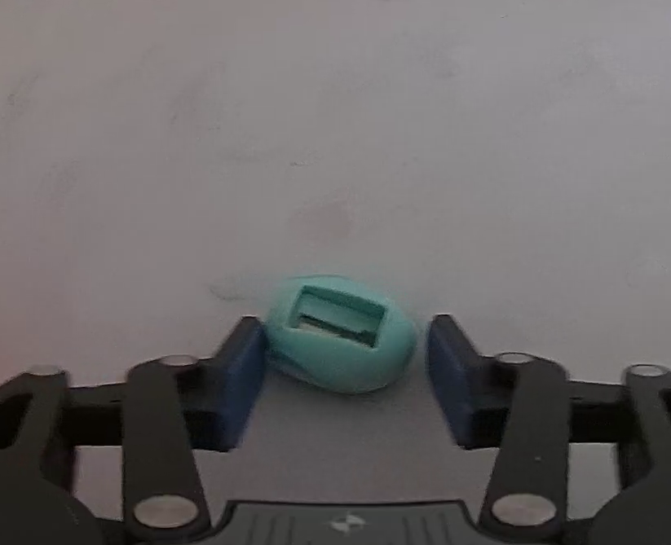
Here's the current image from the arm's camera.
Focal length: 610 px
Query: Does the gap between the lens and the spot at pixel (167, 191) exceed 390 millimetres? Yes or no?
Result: no
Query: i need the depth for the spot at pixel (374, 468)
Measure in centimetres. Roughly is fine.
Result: 16 centimetres
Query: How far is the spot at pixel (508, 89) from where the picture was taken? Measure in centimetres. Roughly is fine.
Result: 24 centimetres
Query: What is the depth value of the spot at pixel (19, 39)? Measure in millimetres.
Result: 276 millimetres
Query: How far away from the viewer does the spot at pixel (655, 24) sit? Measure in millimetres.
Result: 275 millimetres
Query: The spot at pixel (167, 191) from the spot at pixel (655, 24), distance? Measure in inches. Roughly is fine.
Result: 10 inches
